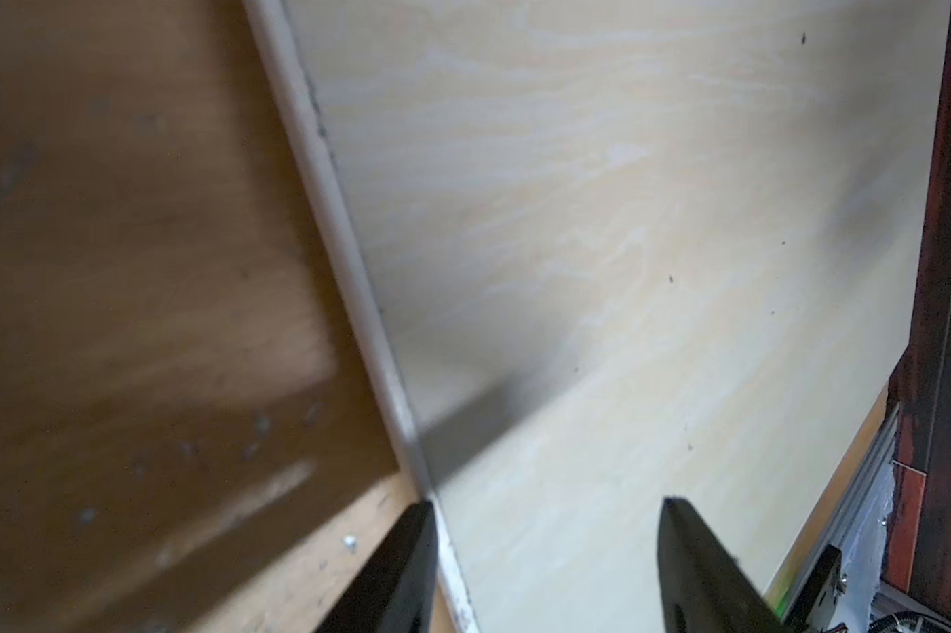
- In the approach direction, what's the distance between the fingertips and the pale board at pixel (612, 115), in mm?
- 56 millimetres
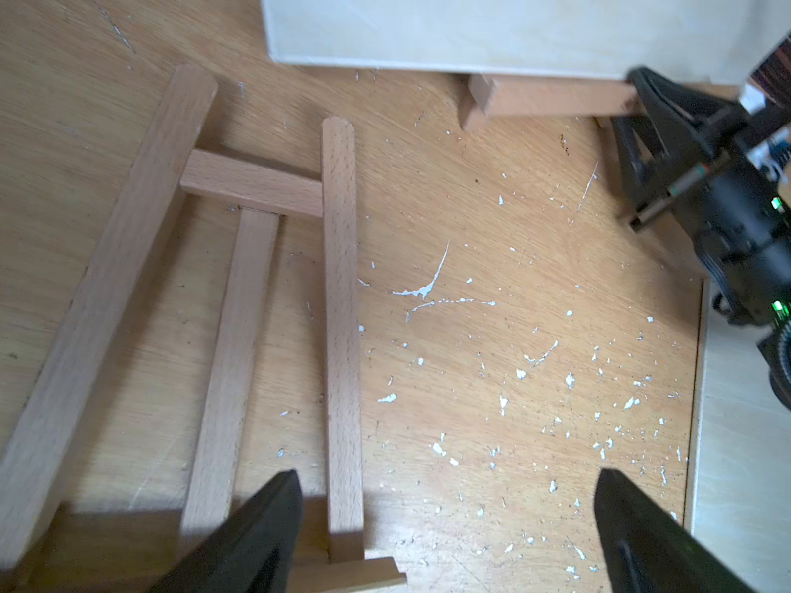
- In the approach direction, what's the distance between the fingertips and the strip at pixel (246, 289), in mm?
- 98 millimetres
